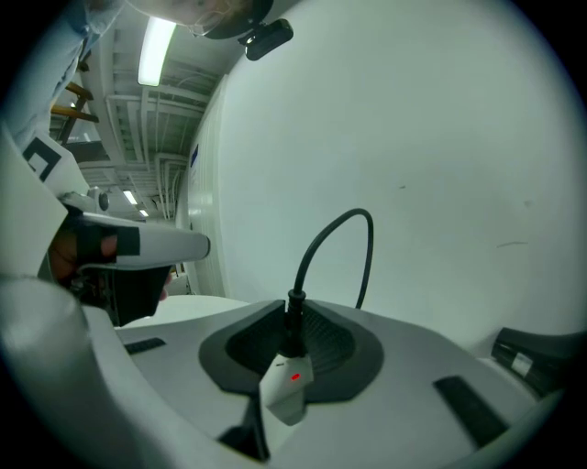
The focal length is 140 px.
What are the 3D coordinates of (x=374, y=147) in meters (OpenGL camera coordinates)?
(0.112, 0.120, -0.161)

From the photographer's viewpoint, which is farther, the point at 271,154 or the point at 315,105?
the point at 271,154

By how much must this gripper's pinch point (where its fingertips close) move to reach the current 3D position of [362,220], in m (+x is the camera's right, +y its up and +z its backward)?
(0.103, 0.070, -0.078)

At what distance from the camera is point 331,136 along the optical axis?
20.1 cm

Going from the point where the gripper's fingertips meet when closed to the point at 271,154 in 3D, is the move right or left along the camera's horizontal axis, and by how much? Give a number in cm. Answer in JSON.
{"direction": "left", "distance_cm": 4.8}

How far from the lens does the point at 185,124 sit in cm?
96.5

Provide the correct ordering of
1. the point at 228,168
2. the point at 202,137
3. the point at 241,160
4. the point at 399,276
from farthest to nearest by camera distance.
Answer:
the point at 202,137, the point at 228,168, the point at 241,160, the point at 399,276

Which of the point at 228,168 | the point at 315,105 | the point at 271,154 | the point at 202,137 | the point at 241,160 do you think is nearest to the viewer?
the point at 315,105

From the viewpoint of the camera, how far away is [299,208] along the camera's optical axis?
0.844ft

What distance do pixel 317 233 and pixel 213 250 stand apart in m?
0.581

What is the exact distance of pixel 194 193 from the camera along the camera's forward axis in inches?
33.78

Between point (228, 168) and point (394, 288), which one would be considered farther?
point (228, 168)

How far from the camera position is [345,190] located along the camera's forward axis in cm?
19.8

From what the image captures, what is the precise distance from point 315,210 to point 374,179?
0.349 ft

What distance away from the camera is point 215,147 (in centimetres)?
56.0

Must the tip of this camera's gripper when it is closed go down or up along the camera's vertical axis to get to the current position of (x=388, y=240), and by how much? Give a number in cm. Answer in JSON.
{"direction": "up", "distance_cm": 4.2}

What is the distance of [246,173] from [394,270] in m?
0.416

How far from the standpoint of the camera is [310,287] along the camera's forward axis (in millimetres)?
251

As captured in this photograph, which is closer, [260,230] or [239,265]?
[260,230]

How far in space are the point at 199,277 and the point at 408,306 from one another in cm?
126.7

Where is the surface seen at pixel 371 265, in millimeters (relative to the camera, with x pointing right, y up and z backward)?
(109, -47, -180)

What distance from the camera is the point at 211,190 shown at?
1.928 feet

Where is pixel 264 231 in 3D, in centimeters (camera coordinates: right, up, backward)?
(-7.4, 0.2, -33.2)

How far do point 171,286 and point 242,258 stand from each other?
2.165 meters

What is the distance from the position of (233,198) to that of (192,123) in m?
1.418

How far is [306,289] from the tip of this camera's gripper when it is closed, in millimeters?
164

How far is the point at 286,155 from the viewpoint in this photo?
10.57 inches
